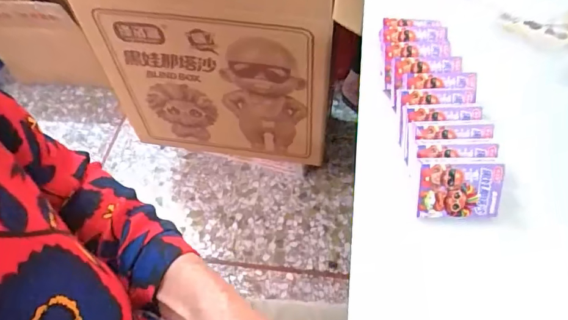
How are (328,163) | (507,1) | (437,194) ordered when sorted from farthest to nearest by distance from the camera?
(328,163), (507,1), (437,194)

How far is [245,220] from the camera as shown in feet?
3.925

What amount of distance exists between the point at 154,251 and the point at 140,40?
2.213 ft

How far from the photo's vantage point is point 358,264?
509 millimetres

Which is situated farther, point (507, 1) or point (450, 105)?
point (507, 1)

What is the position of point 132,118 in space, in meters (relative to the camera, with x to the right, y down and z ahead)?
(-0.408, -0.113, 1.113)

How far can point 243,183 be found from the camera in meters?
1.264

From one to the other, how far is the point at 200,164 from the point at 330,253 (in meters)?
0.495

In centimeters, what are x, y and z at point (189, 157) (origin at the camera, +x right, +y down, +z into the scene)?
(-30.3, -0.9, 132.8)

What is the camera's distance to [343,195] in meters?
1.231

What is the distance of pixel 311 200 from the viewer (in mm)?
1215

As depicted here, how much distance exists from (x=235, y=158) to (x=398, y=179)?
2.692ft

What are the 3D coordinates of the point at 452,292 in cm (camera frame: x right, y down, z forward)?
(19.0, 15.0, 46.6)

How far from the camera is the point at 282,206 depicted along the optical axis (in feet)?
3.974

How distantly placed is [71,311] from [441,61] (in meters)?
0.510

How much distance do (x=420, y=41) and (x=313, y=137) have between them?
0.478 m

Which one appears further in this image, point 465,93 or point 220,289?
point 465,93

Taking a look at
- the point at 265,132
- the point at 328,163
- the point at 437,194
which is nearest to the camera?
the point at 437,194

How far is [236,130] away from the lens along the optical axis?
106.1 cm

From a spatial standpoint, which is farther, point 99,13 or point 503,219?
point 99,13

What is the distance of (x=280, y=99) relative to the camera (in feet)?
3.099

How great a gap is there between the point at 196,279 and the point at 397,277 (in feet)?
1.022

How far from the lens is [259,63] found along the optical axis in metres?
0.852
